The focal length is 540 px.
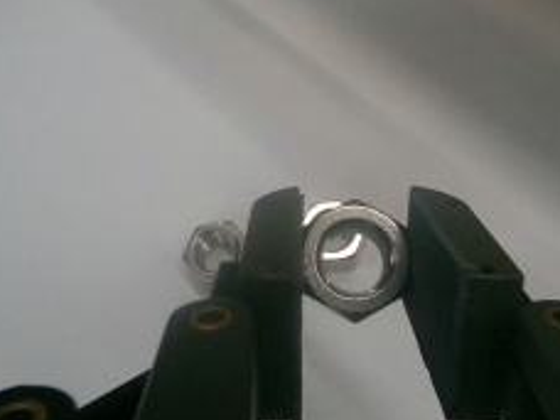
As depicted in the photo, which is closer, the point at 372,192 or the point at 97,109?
the point at 372,192

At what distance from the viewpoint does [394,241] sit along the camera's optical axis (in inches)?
4.03

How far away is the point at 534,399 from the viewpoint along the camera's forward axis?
0.223 ft

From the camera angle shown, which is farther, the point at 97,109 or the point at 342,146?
the point at 97,109

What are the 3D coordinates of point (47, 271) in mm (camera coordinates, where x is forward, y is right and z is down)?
(193, -82, 22)

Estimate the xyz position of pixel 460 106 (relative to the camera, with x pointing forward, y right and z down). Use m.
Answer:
(0.201, 0.069, -0.039)

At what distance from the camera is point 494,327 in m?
0.074

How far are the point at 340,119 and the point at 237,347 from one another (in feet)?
0.495

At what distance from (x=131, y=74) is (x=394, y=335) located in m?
0.149

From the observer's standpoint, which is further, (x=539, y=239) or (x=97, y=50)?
(x=97, y=50)

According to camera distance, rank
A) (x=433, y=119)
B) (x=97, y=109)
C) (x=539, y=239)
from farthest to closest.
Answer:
(x=97, y=109) → (x=433, y=119) → (x=539, y=239)

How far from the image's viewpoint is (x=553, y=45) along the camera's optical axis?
206 millimetres

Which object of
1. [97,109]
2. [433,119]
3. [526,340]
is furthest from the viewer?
[97,109]

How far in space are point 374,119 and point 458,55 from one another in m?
0.045

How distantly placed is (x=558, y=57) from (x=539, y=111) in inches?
1.07

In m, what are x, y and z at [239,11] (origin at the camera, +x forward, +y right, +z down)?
(0.233, -0.017, -0.087)

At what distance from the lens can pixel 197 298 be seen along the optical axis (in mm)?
183

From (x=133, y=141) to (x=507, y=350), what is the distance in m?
0.171

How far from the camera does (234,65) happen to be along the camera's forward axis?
0.727 ft

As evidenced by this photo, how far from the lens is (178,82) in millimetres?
221

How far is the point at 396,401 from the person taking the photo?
162mm

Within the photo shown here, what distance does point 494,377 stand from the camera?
76 mm
